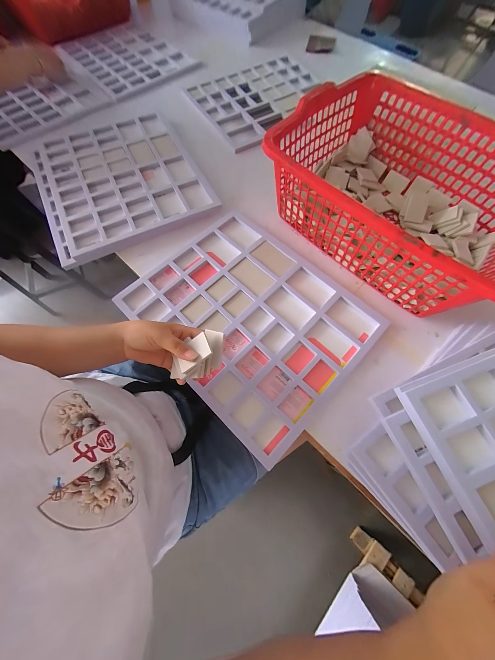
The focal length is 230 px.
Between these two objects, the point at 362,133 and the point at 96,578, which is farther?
the point at 362,133

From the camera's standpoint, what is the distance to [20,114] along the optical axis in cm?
75.3

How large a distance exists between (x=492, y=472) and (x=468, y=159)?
579 millimetres

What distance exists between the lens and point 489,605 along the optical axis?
198 mm

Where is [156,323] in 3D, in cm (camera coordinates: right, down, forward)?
(-13.2, -0.9, 32.7)

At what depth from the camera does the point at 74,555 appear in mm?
154

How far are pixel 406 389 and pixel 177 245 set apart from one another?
0.51 m

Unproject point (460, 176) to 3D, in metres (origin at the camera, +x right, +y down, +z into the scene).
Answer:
(0.458, -0.328, 0.485)

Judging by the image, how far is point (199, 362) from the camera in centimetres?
30.5

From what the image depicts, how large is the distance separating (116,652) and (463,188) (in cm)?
83.8

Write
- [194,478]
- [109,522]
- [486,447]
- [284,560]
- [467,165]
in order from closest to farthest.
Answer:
[109,522], [486,447], [194,478], [467,165], [284,560]

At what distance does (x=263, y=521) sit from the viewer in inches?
43.75

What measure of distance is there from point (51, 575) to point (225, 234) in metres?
0.53

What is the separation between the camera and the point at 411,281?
0.39m

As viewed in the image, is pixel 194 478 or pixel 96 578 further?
pixel 194 478

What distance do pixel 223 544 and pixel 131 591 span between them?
3.974 ft

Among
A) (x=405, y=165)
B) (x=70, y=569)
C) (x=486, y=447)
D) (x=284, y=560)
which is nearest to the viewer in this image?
(x=70, y=569)

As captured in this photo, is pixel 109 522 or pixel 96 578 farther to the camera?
pixel 109 522

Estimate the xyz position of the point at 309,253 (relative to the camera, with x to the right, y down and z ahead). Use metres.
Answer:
(0.139, -0.171, 0.508)

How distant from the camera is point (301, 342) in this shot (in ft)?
1.40

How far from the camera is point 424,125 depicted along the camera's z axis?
0.48m

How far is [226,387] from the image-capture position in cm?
39.9

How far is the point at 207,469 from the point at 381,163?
80.0cm
